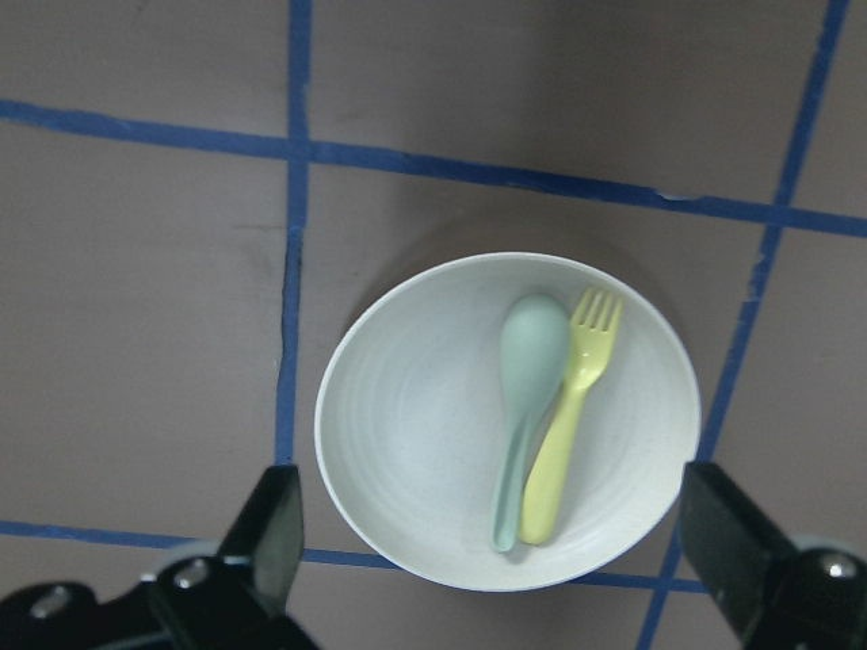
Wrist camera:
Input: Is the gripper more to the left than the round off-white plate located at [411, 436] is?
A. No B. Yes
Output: A
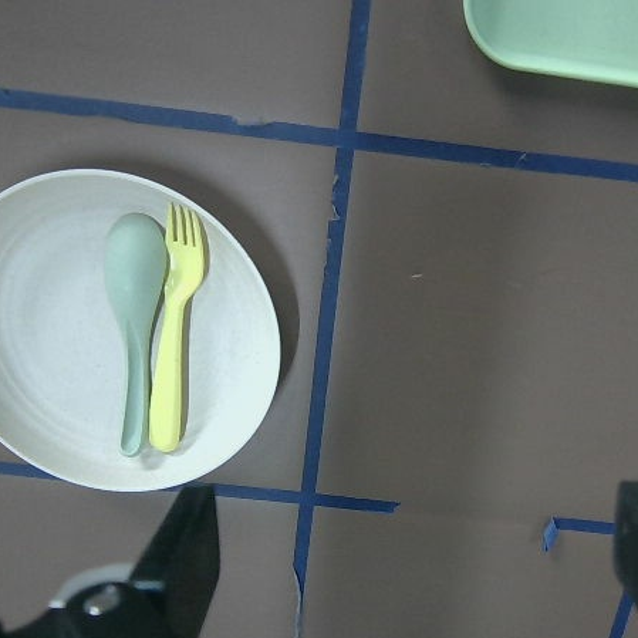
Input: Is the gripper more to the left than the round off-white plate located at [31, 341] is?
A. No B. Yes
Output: A
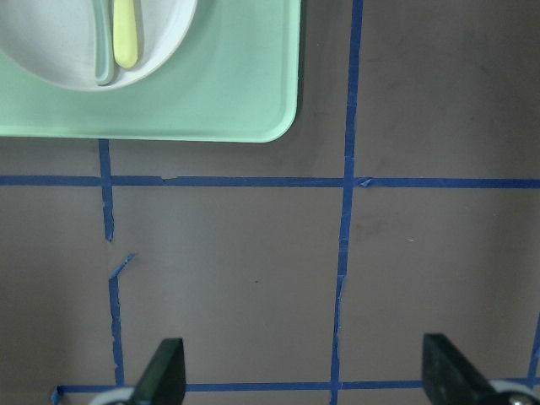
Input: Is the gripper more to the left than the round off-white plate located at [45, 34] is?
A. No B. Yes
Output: A
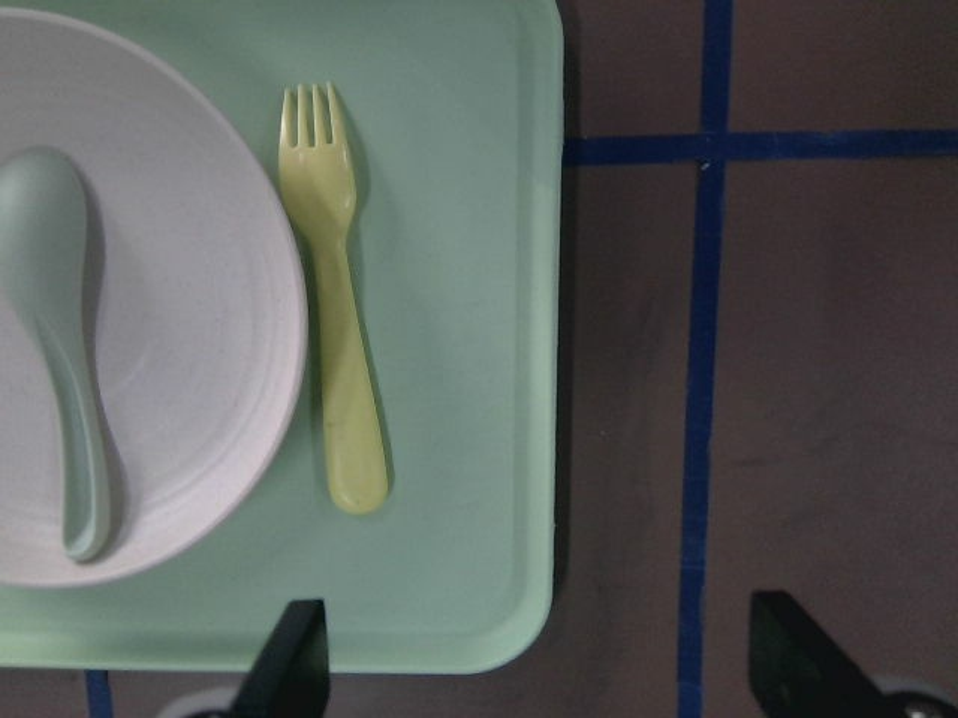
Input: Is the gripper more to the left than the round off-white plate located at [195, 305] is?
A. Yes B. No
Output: B
